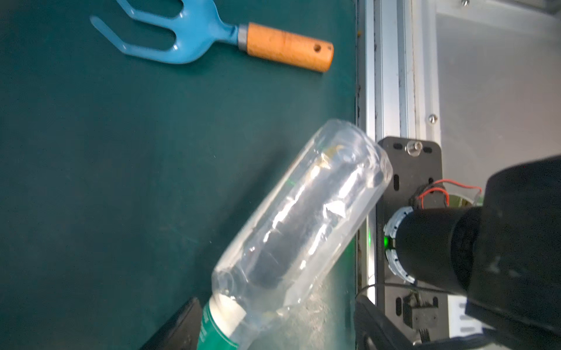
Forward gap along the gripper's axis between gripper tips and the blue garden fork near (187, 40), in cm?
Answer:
15.2 cm
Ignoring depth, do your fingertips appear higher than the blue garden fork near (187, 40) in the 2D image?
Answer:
no
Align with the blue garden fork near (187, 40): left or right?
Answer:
left
